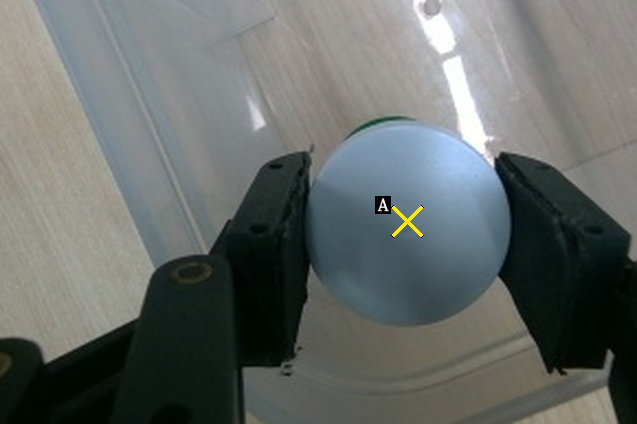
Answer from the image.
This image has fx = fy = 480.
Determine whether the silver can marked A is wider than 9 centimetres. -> No.
